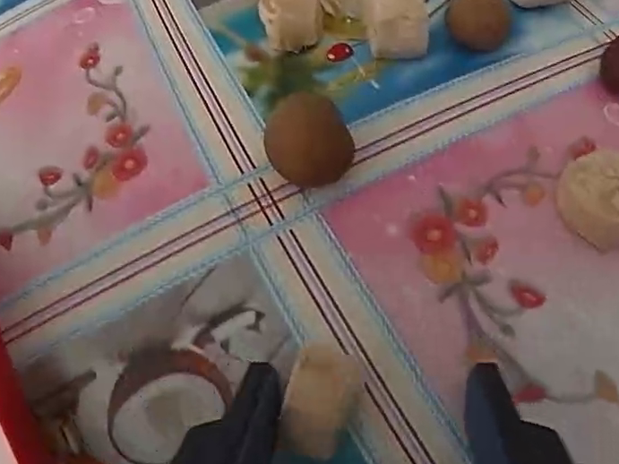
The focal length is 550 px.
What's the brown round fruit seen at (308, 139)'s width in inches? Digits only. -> 0.9
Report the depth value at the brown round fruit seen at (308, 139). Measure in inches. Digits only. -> 5.5
